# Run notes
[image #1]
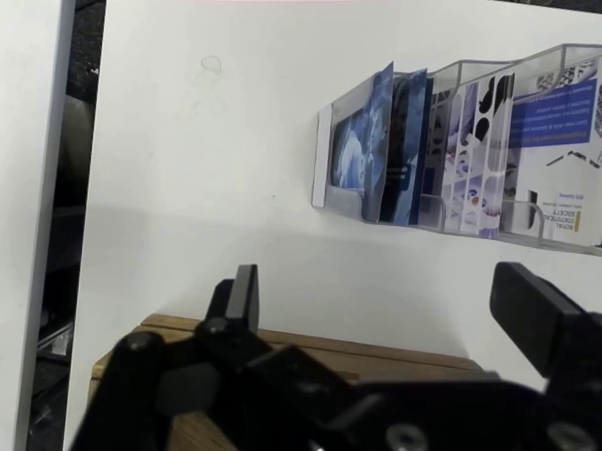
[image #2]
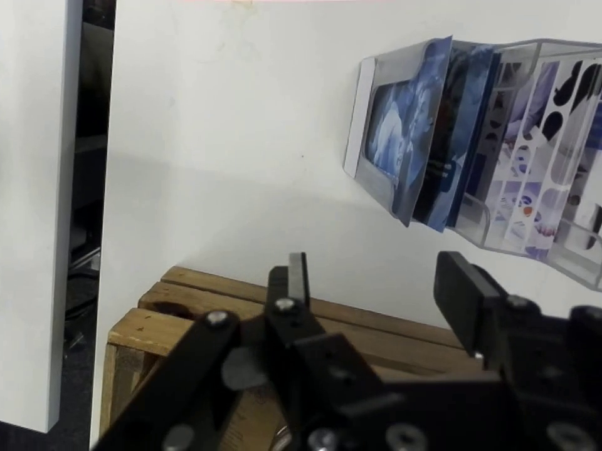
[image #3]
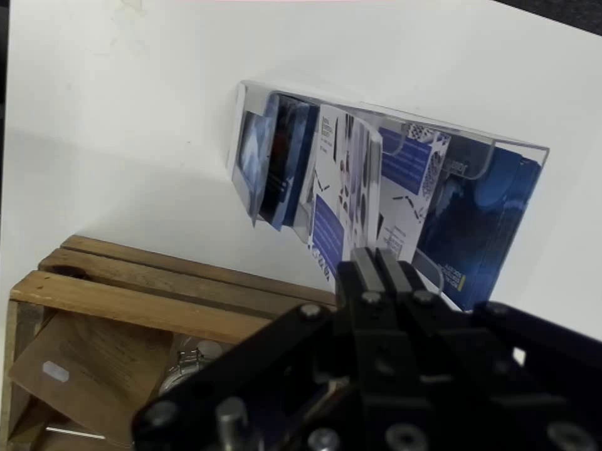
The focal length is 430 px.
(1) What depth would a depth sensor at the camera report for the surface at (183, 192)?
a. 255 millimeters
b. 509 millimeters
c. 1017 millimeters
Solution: b.
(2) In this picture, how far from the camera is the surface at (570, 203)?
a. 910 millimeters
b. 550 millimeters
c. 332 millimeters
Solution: b.
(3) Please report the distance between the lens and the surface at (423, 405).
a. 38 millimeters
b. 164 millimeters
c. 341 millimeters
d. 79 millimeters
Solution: d.
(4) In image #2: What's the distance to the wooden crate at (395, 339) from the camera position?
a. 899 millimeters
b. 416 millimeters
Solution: b.
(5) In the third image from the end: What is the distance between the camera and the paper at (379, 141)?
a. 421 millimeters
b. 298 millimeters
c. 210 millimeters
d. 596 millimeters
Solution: b.
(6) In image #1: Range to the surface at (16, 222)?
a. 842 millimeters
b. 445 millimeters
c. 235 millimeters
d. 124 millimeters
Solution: b.
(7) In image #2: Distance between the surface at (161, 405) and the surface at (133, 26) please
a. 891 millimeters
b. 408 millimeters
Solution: b.
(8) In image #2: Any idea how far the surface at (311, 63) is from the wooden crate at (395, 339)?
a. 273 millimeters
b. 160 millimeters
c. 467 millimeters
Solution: a.
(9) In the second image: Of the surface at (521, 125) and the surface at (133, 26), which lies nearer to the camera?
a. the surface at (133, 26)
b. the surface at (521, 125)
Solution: b.
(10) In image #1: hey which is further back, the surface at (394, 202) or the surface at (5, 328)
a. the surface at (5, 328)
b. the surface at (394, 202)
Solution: a.
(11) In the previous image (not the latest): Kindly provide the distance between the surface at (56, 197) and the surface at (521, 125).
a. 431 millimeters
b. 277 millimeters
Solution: a.
